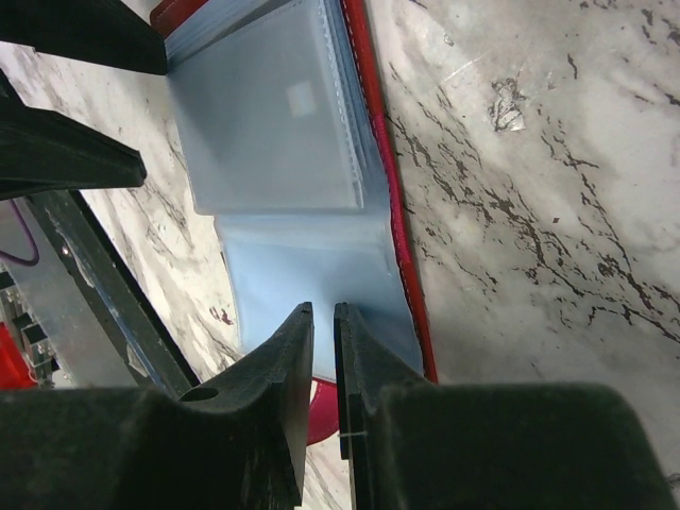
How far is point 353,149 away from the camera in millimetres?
114

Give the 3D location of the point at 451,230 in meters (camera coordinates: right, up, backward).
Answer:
(0.030, 0.008, -0.116)

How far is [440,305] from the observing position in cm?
12.8

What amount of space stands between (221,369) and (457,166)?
0.211 meters

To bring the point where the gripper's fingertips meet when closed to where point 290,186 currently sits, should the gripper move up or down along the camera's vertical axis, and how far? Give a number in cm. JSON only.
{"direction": "up", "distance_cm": 4.3}

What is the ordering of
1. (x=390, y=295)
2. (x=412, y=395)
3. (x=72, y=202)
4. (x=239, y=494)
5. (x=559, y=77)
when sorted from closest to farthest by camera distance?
(x=412, y=395) < (x=239, y=494) < (x=559, y=77) < (x=390, y=295) < (x=72, y=202)

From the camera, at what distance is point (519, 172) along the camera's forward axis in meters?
0.098

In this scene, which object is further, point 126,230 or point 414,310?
point 126,230

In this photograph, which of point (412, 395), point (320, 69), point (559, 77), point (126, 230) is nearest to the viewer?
point (412, 395)

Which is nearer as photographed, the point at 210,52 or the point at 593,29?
the point at 593,29

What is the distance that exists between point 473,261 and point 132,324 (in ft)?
1.091

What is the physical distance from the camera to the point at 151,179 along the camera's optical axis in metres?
0.229

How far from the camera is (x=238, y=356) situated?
23.9 cm

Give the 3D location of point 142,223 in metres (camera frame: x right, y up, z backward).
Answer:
(-0.126, 0.022, -0.260)

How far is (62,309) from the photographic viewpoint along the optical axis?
0.545 meters

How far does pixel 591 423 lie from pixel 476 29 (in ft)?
0.292

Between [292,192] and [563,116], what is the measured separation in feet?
0.264

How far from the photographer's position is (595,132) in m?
0.085

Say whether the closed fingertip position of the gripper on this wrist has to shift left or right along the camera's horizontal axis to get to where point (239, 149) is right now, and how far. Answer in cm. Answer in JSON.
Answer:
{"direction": "left", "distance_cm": 3.1}

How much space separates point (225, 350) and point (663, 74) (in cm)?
23.2

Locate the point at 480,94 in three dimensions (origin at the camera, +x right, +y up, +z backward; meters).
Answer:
(0.032, 0.038, -0.097)

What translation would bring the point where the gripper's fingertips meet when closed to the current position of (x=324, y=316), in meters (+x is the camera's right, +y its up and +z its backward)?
(-0.001, -0.003, -0.012)

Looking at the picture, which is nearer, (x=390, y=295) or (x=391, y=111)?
(x=391, y=111)

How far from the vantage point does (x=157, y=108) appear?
19.6 centimetres

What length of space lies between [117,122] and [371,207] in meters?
0.183

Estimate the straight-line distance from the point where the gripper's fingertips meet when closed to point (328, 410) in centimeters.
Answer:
4.6

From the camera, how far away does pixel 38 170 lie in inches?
4.84
